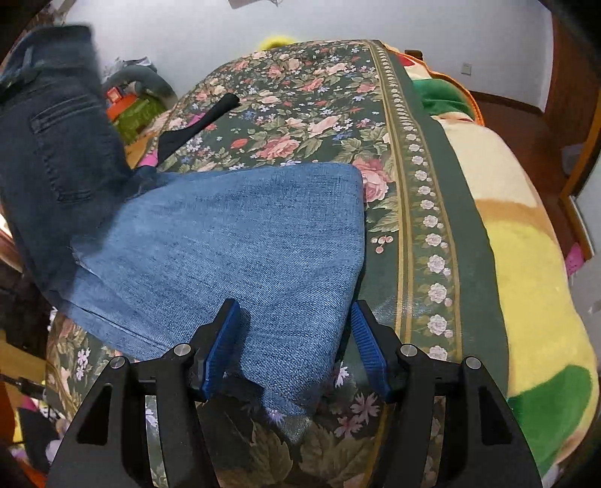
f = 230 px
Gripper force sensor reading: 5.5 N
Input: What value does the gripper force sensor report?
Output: The gripper force sensor reports 5.5 N.
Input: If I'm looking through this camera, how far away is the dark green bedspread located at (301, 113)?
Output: 36.0 cm
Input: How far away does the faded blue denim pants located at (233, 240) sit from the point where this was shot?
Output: 15.9 cm
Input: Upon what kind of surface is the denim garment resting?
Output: It is resting on a dark green fabric cover with a floral pattern, which appears to be spread over a bed.
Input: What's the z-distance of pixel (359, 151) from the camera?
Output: 22.1 cm
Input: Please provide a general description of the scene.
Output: A pair of blue denim pants lies partly on a dark green floral cover, with the two black jaws of a gripper, fitted with blue pads, positioned around the end of one leg. A colourful blanket with yellow, cream and green areas lies along the right side. Behind the bed are a pale wall with an outlet and a dark reddish-brown floor, while assorted items are cluttered on the left.
